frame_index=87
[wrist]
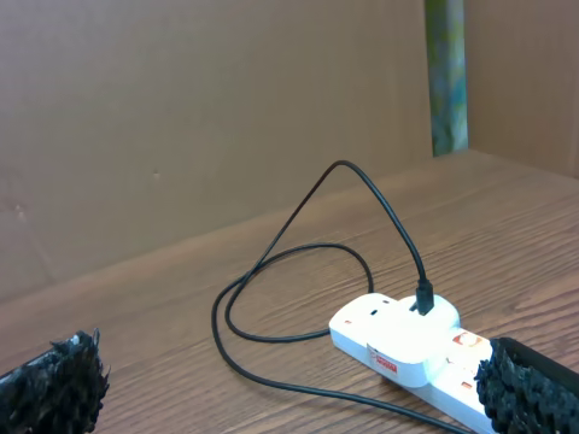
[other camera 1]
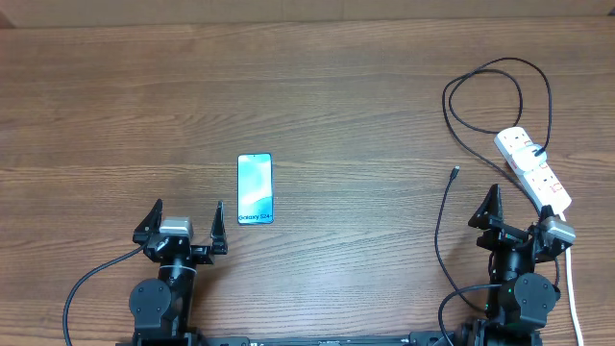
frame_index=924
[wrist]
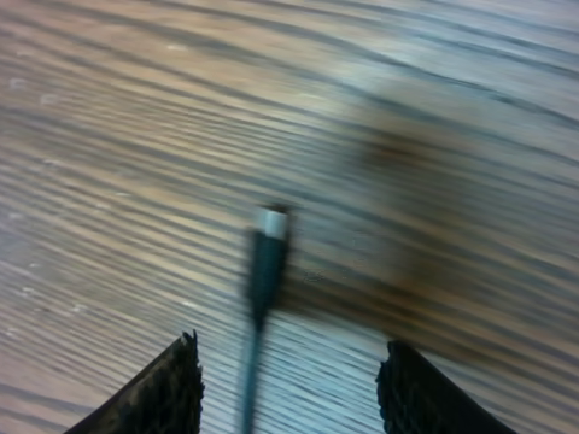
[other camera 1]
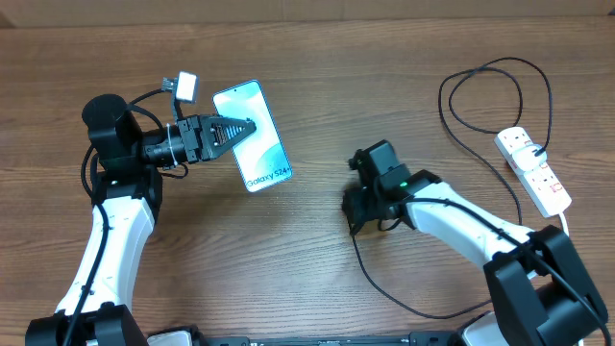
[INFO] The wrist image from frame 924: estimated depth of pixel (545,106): 9.0 cm
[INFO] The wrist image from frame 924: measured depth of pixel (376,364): 11.1 cm
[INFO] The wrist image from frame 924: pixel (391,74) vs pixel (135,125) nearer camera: Pixel (391,74)
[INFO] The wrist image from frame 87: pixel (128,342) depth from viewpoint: 42.6 cm
